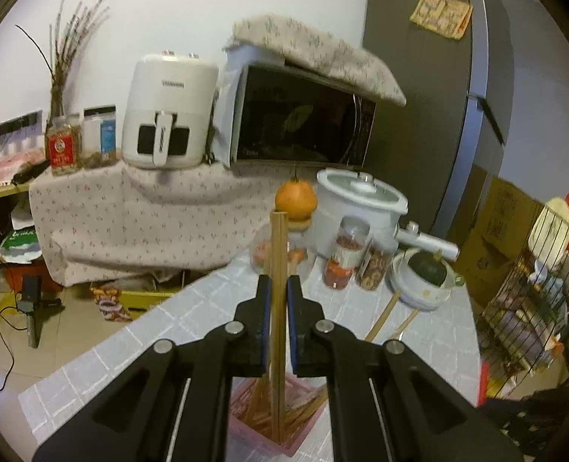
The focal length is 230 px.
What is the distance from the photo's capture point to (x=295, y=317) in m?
0.089

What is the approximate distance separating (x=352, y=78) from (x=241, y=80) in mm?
310

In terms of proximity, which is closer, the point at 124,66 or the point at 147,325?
the point at 147,325

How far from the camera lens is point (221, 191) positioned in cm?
57.3

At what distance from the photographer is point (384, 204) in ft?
1.456

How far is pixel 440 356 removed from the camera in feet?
1.038

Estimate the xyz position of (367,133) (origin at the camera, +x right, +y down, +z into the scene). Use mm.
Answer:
(272, -317, 666)

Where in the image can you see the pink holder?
[246,430]

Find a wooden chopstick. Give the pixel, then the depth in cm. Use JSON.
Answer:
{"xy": [278, 251], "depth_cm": 11.3}

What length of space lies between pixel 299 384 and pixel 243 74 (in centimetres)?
56.1

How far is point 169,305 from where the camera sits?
1.120ft

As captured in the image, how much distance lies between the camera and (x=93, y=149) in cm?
39.2

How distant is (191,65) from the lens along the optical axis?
0.397m

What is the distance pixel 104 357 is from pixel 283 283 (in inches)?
12.53

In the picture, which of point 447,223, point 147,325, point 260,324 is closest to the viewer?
point 260,324

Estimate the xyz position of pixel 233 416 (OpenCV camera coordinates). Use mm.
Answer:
(-42, 158, 144)

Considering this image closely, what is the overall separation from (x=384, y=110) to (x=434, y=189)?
1.245 ft

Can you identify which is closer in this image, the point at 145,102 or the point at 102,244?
the point at 145,102

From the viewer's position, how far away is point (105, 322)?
0.482m
